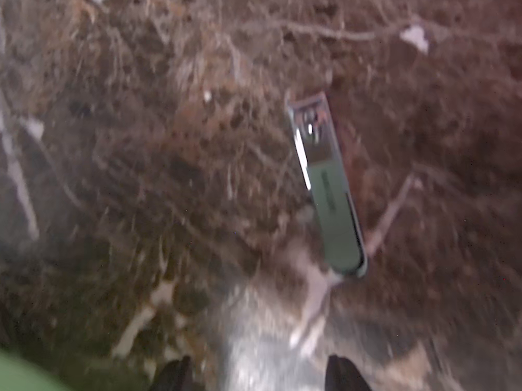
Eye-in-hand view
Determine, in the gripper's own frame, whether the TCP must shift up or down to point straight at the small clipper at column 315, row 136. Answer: It's up.
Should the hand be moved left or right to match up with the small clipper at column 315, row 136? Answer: It's right for the small clipper.
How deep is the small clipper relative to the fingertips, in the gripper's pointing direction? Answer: Roughly 4.3cm ahead of the tips.
